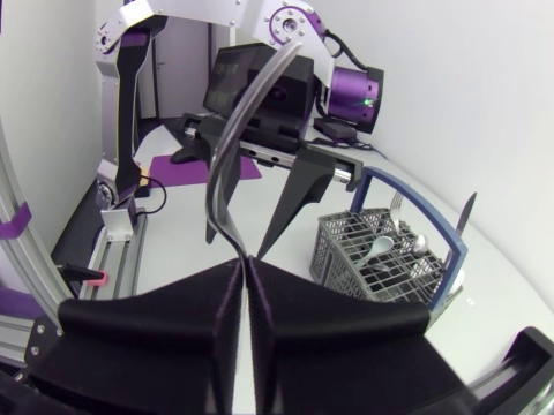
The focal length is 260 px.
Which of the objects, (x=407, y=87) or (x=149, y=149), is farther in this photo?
(x=149, y=149)

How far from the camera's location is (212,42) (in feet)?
12.49

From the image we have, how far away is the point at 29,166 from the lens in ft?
3.59

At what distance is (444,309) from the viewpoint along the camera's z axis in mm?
293

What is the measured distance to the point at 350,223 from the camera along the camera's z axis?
421mm

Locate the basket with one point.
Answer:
(386,259)

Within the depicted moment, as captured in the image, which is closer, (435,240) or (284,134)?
(284,134)

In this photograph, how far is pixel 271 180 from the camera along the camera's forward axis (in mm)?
782

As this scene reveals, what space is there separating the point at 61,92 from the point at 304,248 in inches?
86.62

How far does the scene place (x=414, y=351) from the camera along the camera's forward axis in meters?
0.04

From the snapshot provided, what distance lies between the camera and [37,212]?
1.19 m

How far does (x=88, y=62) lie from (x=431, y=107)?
2844 mm

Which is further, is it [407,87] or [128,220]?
[407,87]

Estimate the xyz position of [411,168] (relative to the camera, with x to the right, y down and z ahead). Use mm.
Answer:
(518, -140, 906)

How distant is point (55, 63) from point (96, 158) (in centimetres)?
116.9

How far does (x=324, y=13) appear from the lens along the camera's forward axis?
122.4 centimetres

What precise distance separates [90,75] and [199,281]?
2.92m

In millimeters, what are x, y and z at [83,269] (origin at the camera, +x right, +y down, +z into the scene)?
(-306, 105, 330)
